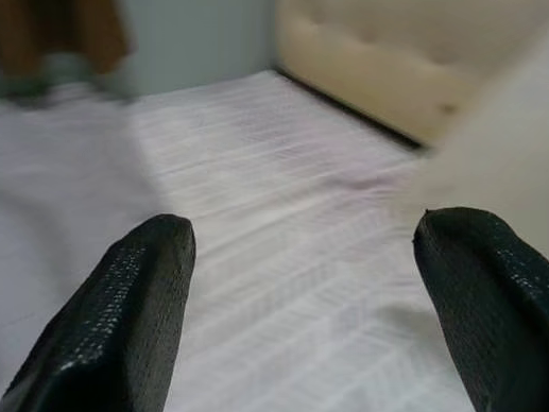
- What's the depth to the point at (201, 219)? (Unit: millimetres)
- About 593 mm
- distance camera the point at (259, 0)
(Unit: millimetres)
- About 936 mm
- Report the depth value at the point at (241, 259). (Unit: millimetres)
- About 529 mm
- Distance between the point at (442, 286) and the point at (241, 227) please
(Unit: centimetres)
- About 49.5 cm
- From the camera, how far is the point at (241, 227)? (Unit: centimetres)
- About 57.8 cm
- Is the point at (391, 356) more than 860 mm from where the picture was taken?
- No
